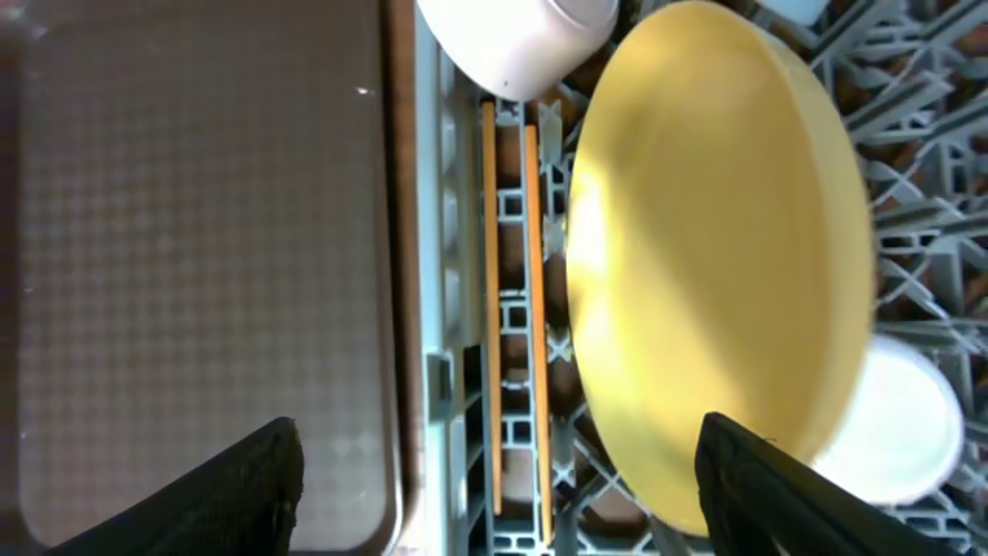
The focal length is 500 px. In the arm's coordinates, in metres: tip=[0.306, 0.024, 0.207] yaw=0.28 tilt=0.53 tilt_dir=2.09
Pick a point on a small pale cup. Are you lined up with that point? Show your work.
Small pale cup: at (905, 425)
Going straight down, the gripper lands at: (538, 366)
Error right in the picture ≈ 0.127 m
Error up in the picture ≈ -0.008 m
Picture right, in the arm's axes = (cos(yaw), sin(yaw)) = (cos(0.28), sin(0.28)) = (0.961, 0.276)
Picture up, in the arm's axes = (-sin(yaw), cos(yaw)) = (-0.276, 0.961)
Move = error right * picture right + error up * picture up = 0.127 * (0.961, 0.276) + (-0.008) * (-0.276, 0.961) = (0.124, 0.027) m
New position = tip + move = (0.306, 0.024) + (0.124, 0.027) = (0.430, 0.051) m
Length of the move = sqrt(0.124^2 + 0.027^2) = 0.127 m
Lined up (within 0.02 m)? 0.127 >= 0.02, so no
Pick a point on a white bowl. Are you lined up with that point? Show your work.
White bowl: at (510, 37)
Going straight down, the gripper lands at: (538, 366)
Error right in the picture ≈ -0.008 m
Error up in the picture ≈ 0.151 m
Picture right, in the arm's axes = (cos(yaw), sin(yaw)) = (cos(0.28), sin(0.28)) = (0.961, 0.276)
Picture up, in the arm's axes = (-sin(yaw), cos(yaw)) = (-0.276, 0.961)
Move = error right * picture right + error up * picture up = -0.008 * (0.961, 0.276) + 0.151 * (-0.276, 0.961) = (-0.049, 0.143) m
New position = tip + move = (0.306, 0.024) + (-0.049, 0.143) = (0.257, 0.167) m
Length of the move = sqrt((-0.049)^2 + 0.143^2) = 0.151 m
Lined up (within 0.02 m)? 0.151 >= 0.02, so no
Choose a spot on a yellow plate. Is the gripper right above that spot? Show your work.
Yellow plate: at (710, 264)
Going straight down, the gripper lands at: (538, 366)
Error right in the picture ≈ 0.072 m
Error up in the picture ≈ 0.048 m
Picture right, in the arm's axes = (cos(yaw), sin(yaw)) = (cos(0.28), sin(0.28)) = (0.961, 0.276)
Picture up, in the arm's axes = (-sin(yaw), cos(yaw)) = (-0.276, 0.961)
Move = error right * picture right + error up * picture up = 0.072 * (0.961, 0.276) + 0.048 * (-0.276, 0.961) = (0.056, 0.066) m
New position = tip + move = (0.306, 0.024) + (0.056, 0.066) = (0.362, 0.090) m
Length of the move = sqrt(0.056^2 + 0.066^2) = 0.087 m
Lined up (within 0.02 m)? 0.087 >= 0.02, so no
